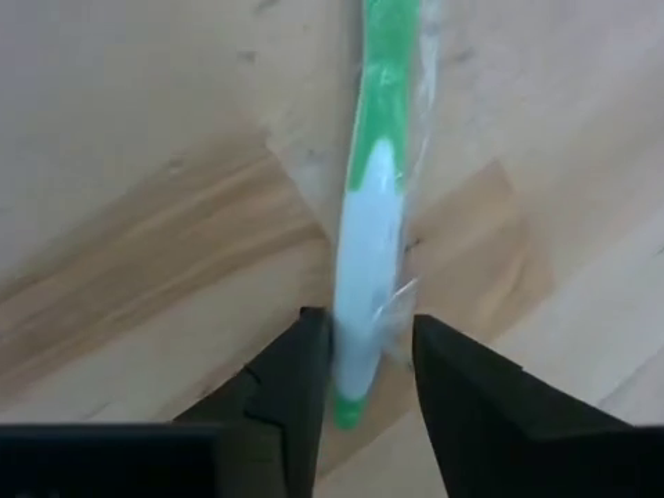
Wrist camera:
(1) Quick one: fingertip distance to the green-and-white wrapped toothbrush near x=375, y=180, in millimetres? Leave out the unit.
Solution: 37
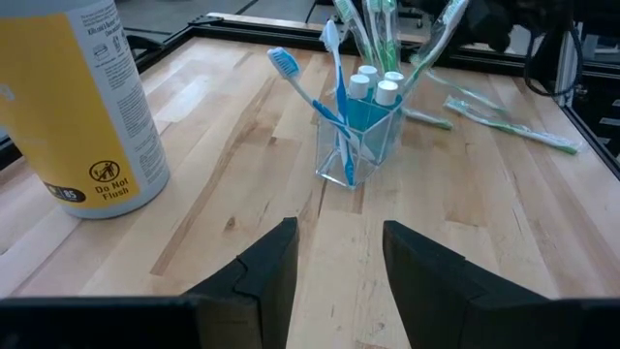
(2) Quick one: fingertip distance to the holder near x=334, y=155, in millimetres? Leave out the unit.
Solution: 269
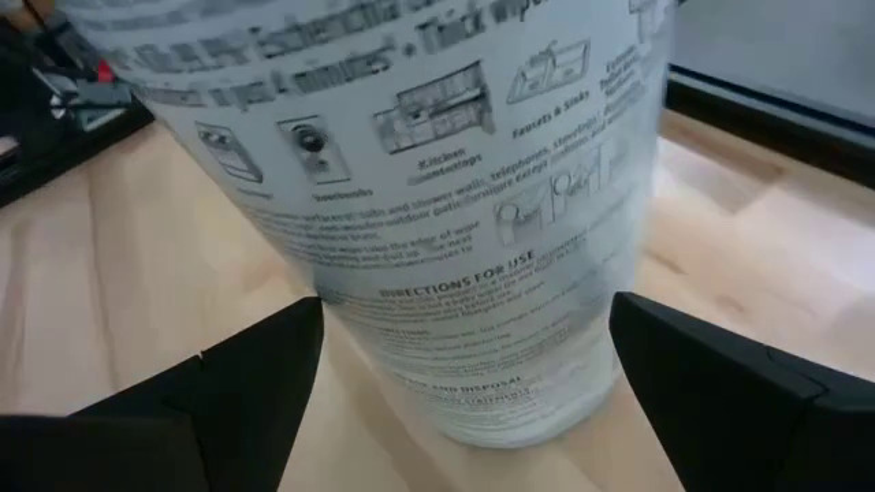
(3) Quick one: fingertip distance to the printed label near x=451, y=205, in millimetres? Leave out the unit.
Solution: 47
